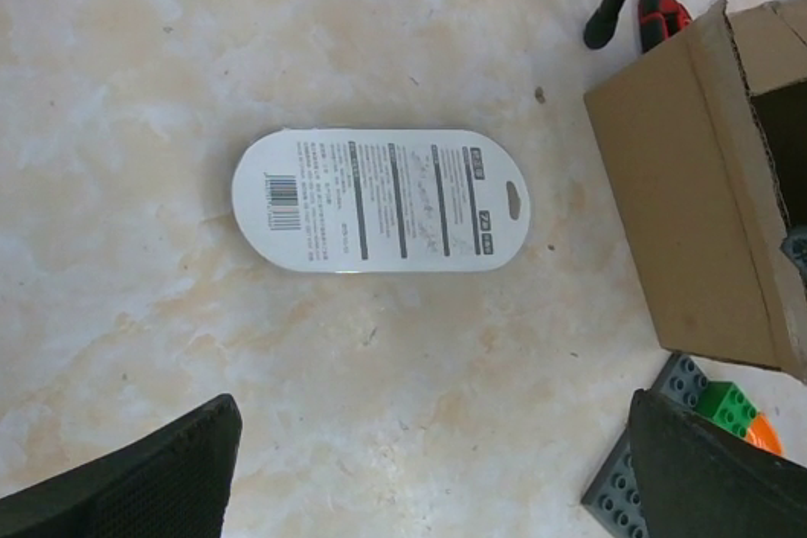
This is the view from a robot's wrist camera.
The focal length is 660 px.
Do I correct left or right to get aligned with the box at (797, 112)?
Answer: right
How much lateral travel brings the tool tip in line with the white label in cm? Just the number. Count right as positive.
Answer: -4.1
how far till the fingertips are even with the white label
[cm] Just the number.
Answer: 17.8
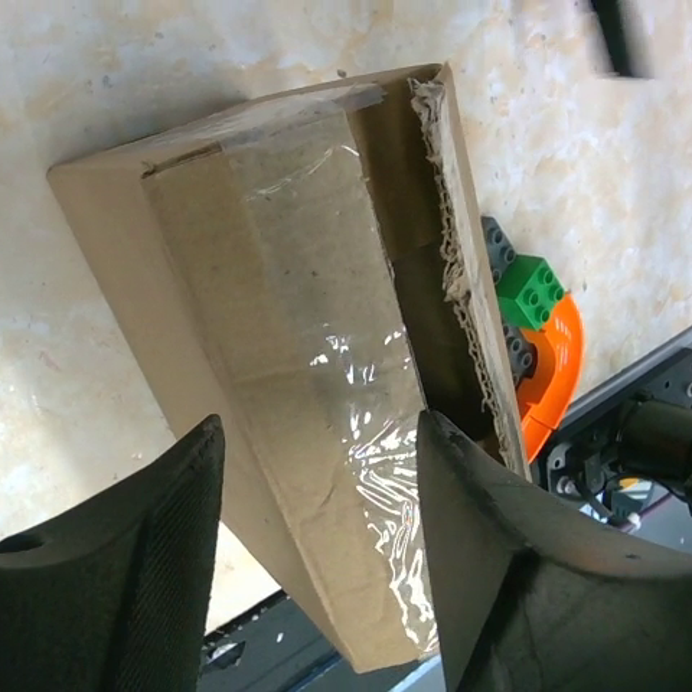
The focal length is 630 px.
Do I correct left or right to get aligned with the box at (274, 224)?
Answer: left
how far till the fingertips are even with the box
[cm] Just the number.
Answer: 3.0
